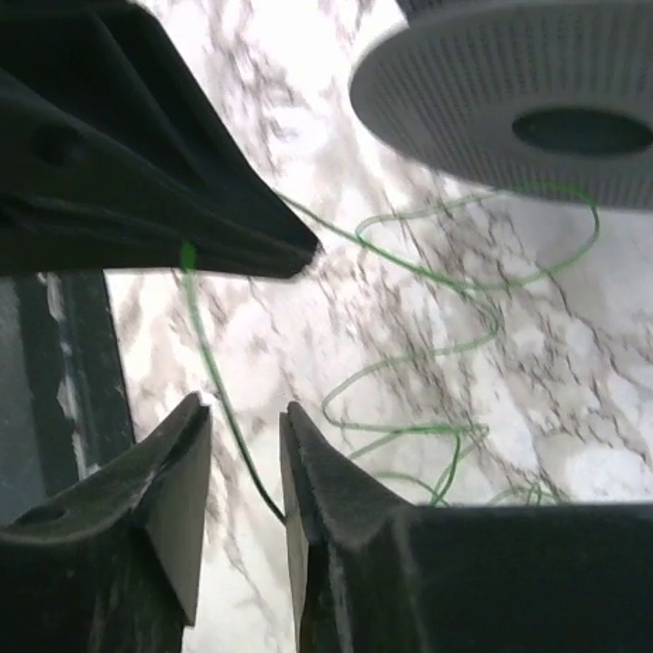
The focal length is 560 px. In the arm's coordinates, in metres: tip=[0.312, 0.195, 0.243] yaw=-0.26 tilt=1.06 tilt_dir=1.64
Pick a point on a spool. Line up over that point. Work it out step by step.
Spool: pixel (586, 95)
Going straight down, the gripper lands at: (442, 405)
Offset right in the image ~ 0.087 m
Offset up in the image ~ 0.103 m
Image right, in the arm's axes = (cos(yaw), sin(yaw)) = (cos(-0.26), sin(-0.26)) = (0.966, -0.257)
Image up, in the arm's axes = (-sin(yaw), cos(yaw)) = (0.257, 0.966)
Move = offset right * image right + offset up * image up = 0.087 * (0.966, -0.257) + 0.103 * (0.257, 0.966) = (0.111, 0.077) m
Target = tip + move = (0.312, 0.195) + (0.111, 0.077) = (0.423, 0.272) m
Length of the move = sqrt(0.111**2 + 0.077**2) = 0.135 m
Lined up before the move (within 0.02 m)? 0.135 >= 0.02, so no
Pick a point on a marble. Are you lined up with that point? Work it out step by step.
Marble: pixel (591, 388)
Going straight down, the gripper lands at: (442, 405)
Offset right in the image ~ 0.083 m
Offset up in the image ~ 0.009 m
Image right, in the arm's axes = (cos(yaw), sin(yaw)) = (cos(-0.26), sin(-0.26)) = (0.966, -0.257)
Image up, in the arm's axes = (-sin(yaw), cos(yaw)) = (0.257, 0.966)
Move = offset right * image right + offset up * image up = 0.083 * (0.966, -0.257) + 0.009 * (0.257, 0.966) = (0.082, -0.013) m
Target = tip + move = (0.312, 0.195) + (0.082, -0.013) = (0.394, 0.182) m
Length of the move = sqrt(0.082**2 + (-0.013)**2) = 0.083 m
Lined up (within 0.02 m)? 0.083 >= 0.02, so no
